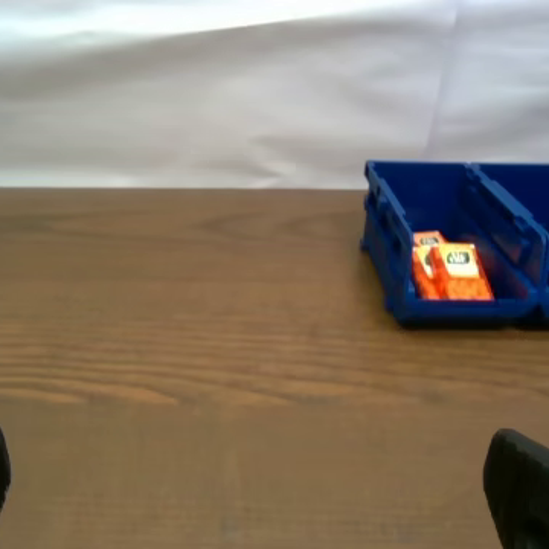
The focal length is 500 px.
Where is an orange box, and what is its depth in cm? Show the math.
Position in the image: (458, 272)
Endpoints: (433, 277), (482, 269)
Apparent span = √((482 - 433)² + (277 - 269)²) = 50 px
Actual span ≈ 3.7 cm
Depth = focal length · actual span / apparent span = 500 · 3.7 / 50 = 37.0 cm
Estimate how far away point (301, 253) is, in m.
0.481
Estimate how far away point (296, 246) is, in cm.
49.3
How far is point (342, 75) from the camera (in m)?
0.523
